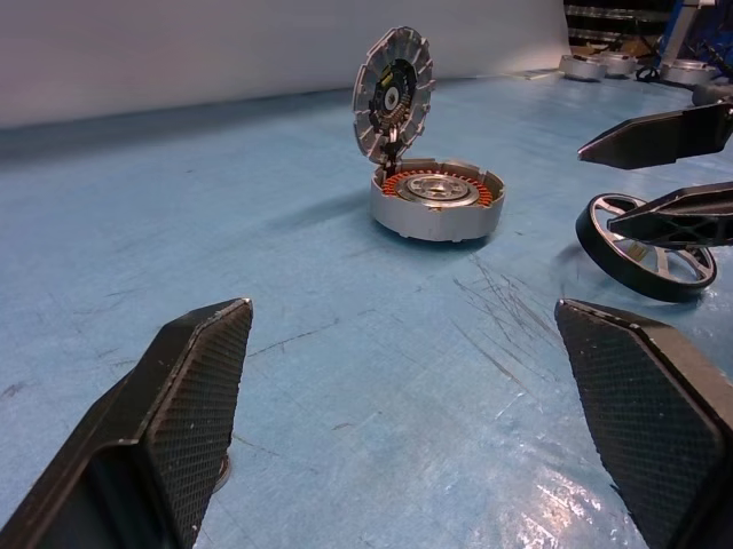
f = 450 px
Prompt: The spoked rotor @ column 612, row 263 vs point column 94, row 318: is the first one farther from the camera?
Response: yes

